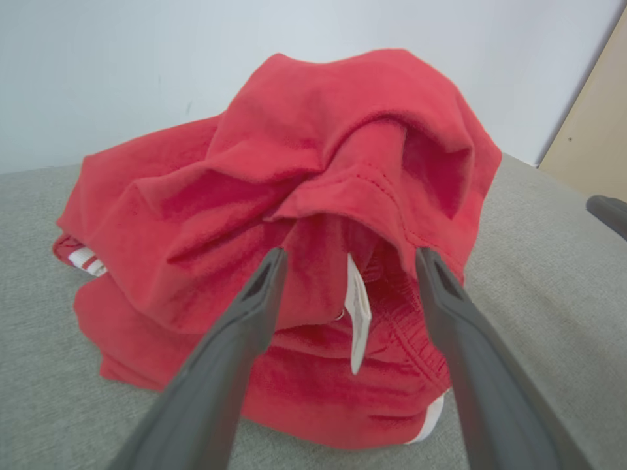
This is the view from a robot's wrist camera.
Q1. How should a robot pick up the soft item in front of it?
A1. Pinch a raised fold of the fabric firmly, then lift slowly so it doesn't slip or snag.

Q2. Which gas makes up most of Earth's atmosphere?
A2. Nitrogen

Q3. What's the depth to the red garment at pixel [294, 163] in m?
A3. 0.121 m.

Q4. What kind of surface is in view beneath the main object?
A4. It is a plain grey surface with a slightly textured, fabric-like look.

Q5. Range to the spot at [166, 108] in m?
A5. 0.490 m.

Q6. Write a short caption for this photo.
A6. Crumpled cloth between gripper fingers

